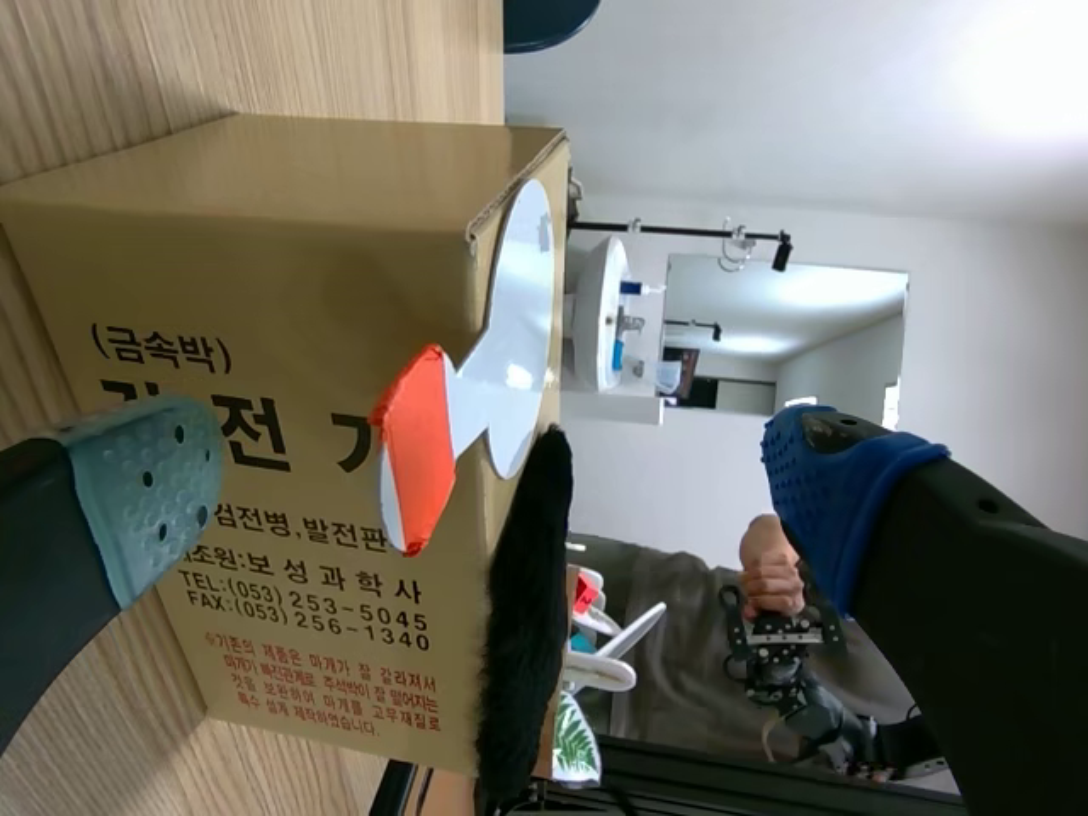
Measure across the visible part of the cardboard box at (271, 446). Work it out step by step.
True span ≈ 19.0 cm
Opposite edges: (259, 725), (287, 119)
Apparent span = √((287 − 259)² + (725 − 119)²) = 607 px
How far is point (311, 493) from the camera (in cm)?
15.5
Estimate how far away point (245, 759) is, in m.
0.249
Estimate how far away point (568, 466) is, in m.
0.216
